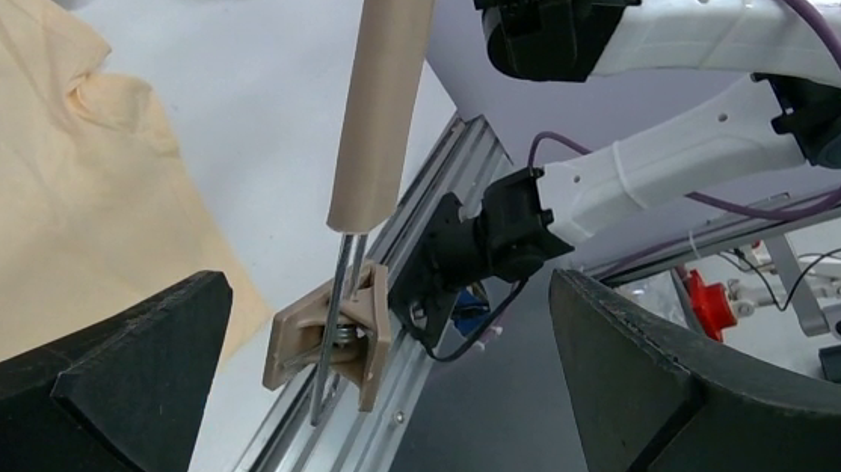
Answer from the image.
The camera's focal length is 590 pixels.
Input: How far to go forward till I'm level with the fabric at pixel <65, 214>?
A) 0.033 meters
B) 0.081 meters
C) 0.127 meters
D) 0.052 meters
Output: C)
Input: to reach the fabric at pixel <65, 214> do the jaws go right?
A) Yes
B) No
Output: B)
